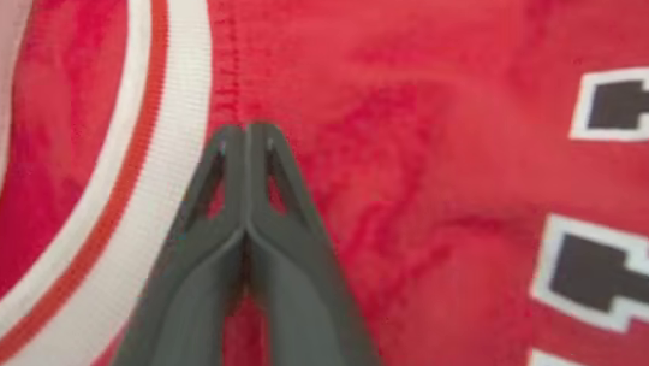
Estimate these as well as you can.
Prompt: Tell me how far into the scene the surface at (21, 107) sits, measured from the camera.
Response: 125mm

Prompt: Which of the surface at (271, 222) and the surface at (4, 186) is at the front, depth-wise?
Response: the surface at (271, 222)

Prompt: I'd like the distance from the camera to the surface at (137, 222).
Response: 105mm

